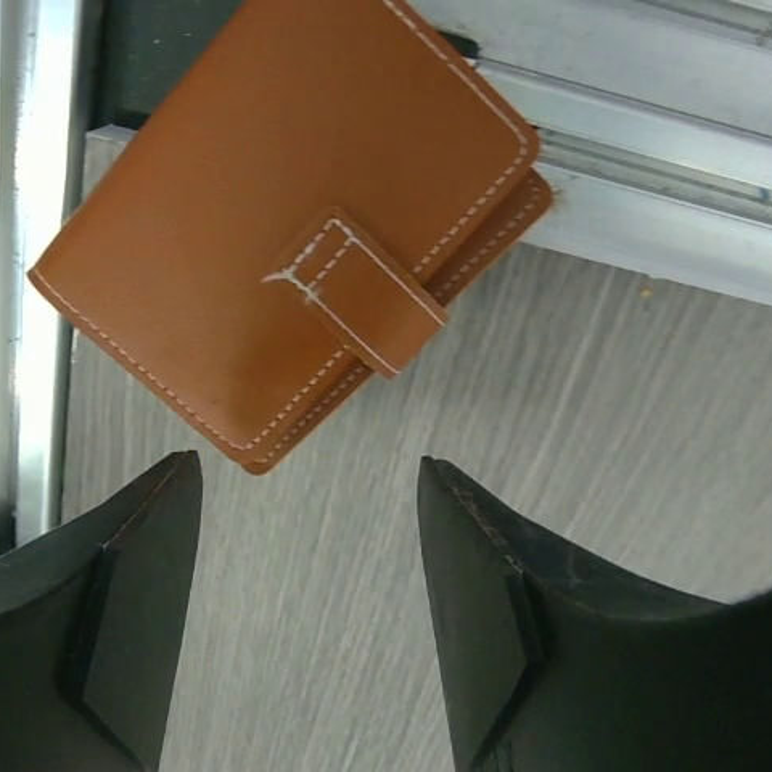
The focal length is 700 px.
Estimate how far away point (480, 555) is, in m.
0.093
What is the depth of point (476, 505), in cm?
11.2
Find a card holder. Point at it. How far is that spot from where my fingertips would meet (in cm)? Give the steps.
Where the fingertips would meet: at (303, 473), depth ≈ 14.9 cm
Card holder: at (320, 188), depth ≈ 15.5 cm
Ahead = object depth - fingertip depth = 15.5 - 14.9 = 0.6 cm
Right of the fingertips ≈ 0.4 cm
Down from the fingertips ≈ -6.3 cm
Straight-line distance = √(ahead² + right² + down²) = √(0.6² + 0.4² + (-6.3)²) = 6.3 cm
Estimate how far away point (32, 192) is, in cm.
17.8
